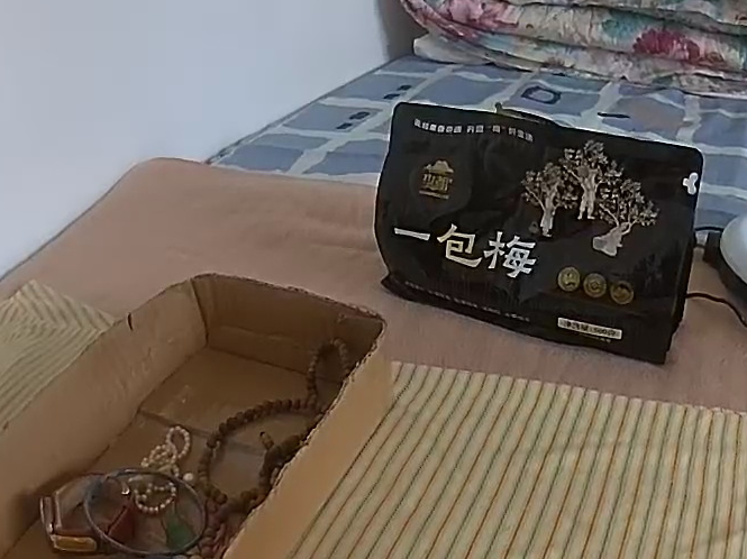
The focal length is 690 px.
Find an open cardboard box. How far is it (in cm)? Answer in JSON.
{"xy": [313, 470], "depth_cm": 34.3}
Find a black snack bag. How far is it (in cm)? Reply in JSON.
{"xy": [536, 246], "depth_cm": 48.5}
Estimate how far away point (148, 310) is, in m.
0.425
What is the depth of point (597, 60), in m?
1.122
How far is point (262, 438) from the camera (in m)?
0.398
